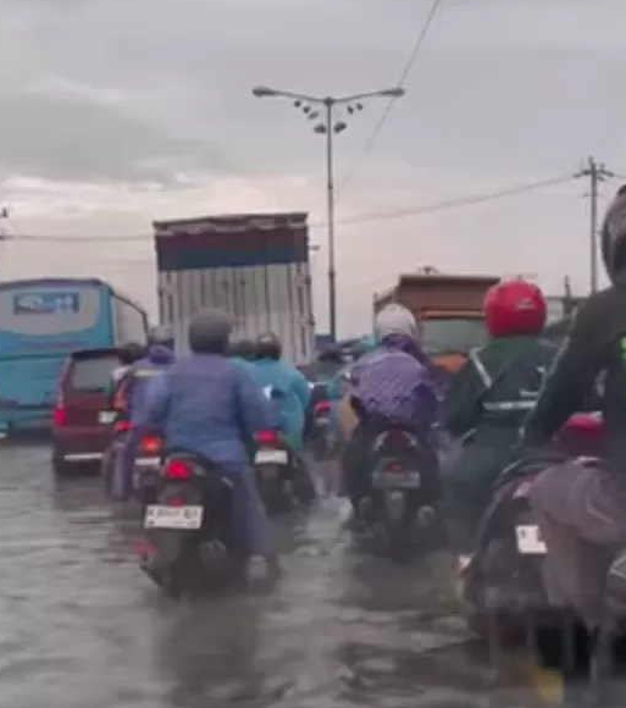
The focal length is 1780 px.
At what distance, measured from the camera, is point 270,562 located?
30.2 feet

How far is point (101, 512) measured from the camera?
49.7ft

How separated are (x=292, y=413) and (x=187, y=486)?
207 inches

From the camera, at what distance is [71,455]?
21340 millimetres

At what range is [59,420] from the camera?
21.7 metres

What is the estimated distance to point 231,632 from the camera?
8131 mm

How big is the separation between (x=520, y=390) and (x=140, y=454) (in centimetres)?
433

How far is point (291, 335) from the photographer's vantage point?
1014 inches

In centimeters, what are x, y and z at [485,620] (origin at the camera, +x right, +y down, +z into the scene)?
(64, 100, 664)

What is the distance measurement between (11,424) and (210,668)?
78.3 feet

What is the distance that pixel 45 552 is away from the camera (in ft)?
39.0

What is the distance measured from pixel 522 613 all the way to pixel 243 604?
2.98m

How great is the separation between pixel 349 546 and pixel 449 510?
3663mm

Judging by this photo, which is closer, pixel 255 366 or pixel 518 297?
pixel 518 297

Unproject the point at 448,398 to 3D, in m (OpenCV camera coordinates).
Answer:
(0.58, 0.19, 7.67)

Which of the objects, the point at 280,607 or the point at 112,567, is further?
the point at 112,567

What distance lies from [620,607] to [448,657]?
2970 mm

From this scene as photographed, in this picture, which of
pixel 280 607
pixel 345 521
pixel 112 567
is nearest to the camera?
pixel 280 607

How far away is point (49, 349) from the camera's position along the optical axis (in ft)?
102

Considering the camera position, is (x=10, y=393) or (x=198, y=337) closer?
(x=198, y=337)

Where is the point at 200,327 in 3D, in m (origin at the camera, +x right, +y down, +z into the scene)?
(-0.57, -0.13, 9.06)

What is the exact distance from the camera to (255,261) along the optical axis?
83.3 feet

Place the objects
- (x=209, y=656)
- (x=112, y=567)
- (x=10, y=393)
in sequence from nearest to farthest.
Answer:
(x=209, y=656), (x=112, y=567), (x=10, y=393)
